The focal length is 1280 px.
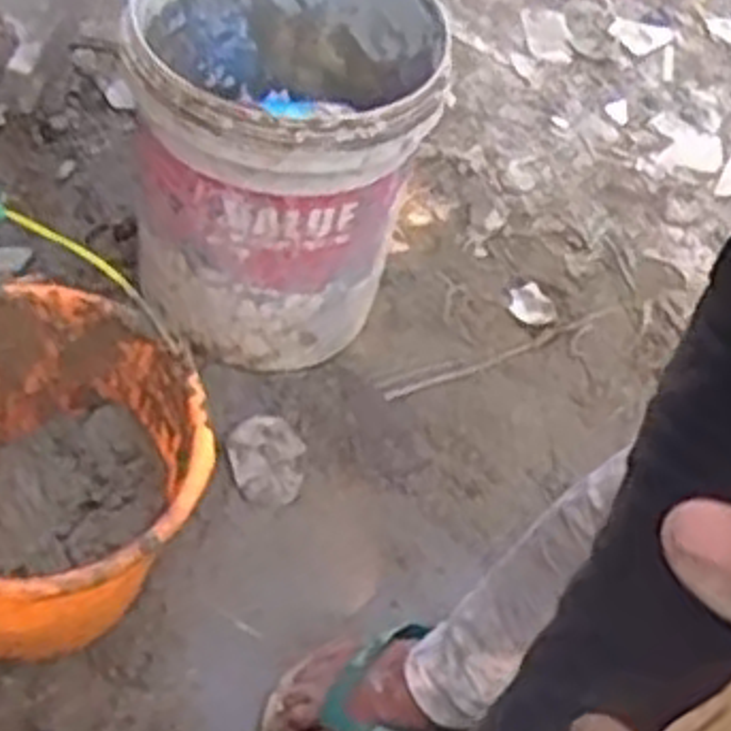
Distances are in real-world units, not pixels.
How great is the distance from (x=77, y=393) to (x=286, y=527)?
237 millimetres

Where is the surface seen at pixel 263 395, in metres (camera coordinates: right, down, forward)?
(-0.107, 0.030, 1.334)

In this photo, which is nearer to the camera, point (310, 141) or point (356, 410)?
point (310, 141)

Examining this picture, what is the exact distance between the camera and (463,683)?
104.3cm

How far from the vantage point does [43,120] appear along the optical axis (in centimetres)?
154.8

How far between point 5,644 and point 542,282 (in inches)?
29.65

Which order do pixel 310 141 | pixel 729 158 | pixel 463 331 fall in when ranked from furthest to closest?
pixel 729 158 → pixel 463 331 → pixel 310 141

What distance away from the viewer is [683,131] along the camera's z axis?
175.6 cm

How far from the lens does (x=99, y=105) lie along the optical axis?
1602 mm

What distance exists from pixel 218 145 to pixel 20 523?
35.9 centimetres

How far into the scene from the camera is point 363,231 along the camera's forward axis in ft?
4.11

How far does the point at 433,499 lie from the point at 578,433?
0.626 ft

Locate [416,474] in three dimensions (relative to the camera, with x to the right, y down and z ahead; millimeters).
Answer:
(52, 110, 1314)

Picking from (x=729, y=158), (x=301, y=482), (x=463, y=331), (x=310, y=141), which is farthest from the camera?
(x=729, y=158)

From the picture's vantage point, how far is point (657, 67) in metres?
1.86

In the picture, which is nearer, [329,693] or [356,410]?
[329,693]

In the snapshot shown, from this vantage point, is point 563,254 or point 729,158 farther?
point 729,158

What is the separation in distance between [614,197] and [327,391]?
528mm

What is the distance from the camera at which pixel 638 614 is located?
1.392 ft

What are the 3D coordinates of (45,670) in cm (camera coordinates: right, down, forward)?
(-27.2, 25.8, 110.3)

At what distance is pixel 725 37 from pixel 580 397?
0.81m

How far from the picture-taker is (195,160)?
1154mm

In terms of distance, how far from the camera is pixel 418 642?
1.09 m
